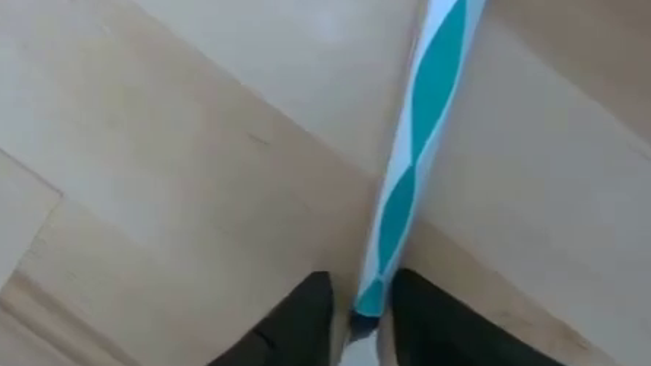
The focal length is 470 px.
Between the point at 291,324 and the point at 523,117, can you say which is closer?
the point at 291,324

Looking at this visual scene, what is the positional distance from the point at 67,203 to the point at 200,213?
29 mm

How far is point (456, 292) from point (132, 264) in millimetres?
70

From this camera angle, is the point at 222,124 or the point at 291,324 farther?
the point at 222,124

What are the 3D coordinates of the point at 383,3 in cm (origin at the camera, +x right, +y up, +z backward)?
(1.1, 3.6, -9.7)

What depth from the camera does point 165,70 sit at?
0.322 feet

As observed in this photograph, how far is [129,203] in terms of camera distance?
10.0 centimetres

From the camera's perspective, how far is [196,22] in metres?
0.098

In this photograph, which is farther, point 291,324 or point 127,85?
point 127,85

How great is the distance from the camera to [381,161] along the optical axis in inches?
3.87

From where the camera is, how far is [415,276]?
0.324ft

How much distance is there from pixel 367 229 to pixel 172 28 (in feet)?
0.188

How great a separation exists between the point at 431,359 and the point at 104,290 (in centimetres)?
7.0

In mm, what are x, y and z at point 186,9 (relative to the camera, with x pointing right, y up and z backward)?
(-28, 35, -97)

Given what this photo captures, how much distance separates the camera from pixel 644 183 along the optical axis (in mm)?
98

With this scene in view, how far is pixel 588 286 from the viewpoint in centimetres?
9.9

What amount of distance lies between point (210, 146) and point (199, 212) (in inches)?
0.55

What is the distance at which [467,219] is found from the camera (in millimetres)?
99

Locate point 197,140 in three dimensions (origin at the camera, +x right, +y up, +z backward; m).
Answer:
(-0.027, 0.009, -0.099)

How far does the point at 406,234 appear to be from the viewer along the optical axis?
0.097 meters

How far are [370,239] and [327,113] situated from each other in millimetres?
27
